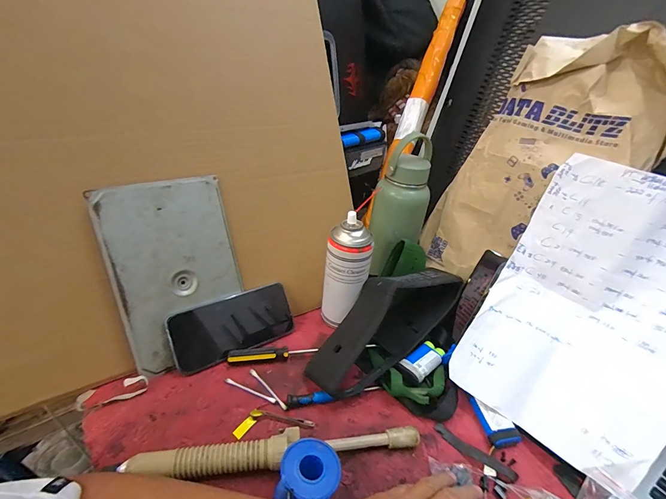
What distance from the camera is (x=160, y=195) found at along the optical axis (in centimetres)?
43.3

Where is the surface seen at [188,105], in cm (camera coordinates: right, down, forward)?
(-19.2, -19.2, 44.6)

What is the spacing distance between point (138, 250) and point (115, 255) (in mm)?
25

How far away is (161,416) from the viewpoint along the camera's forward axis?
1.245 feet

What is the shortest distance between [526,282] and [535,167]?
0.150 meters

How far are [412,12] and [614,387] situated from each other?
0.823 meters

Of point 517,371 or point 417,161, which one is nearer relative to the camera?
point 517,371

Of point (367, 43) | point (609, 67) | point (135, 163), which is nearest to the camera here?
point (609, 67)

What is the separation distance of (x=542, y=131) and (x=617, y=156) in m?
0.088

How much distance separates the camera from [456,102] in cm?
62.5

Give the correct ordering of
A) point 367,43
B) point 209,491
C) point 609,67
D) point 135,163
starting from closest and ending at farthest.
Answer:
point 209,491
point 609,67
point 135,163
point 367,43

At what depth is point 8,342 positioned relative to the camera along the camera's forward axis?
36.6 cm

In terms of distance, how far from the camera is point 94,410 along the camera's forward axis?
1.247 feet

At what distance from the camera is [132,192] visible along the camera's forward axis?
0.412 m

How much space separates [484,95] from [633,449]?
527 mm

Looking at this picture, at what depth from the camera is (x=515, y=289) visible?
0.441 metres

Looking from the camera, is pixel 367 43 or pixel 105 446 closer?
pixel 105 446

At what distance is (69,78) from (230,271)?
27.4 cm

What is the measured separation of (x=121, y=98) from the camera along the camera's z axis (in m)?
0.366

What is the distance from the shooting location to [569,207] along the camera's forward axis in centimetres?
41.1

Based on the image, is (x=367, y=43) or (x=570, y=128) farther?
(x=367, y=43)

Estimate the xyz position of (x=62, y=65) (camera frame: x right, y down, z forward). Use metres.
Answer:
(-0.209, -0.142, 0.260)

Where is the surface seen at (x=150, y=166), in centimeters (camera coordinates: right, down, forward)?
(-28.6, -13.0, 52.8)
